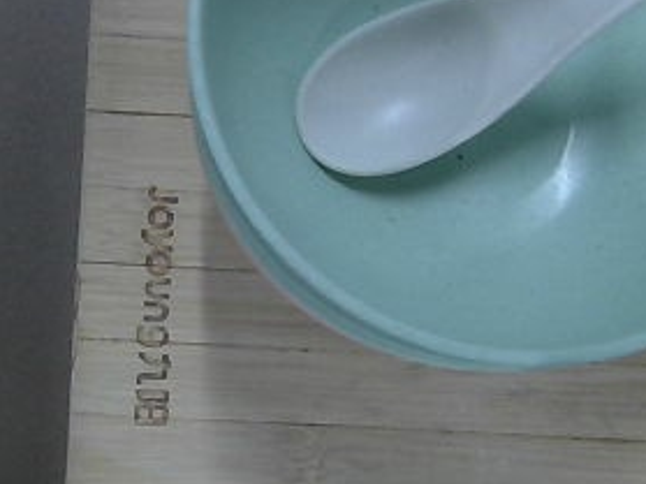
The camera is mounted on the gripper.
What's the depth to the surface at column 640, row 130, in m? 0.266m
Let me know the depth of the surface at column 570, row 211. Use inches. 10.4in
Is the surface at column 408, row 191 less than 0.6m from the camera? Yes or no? yes
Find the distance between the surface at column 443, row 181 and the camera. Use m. 0.267m
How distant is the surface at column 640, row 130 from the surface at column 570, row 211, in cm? 2.6cm
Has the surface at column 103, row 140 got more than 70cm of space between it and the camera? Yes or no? no
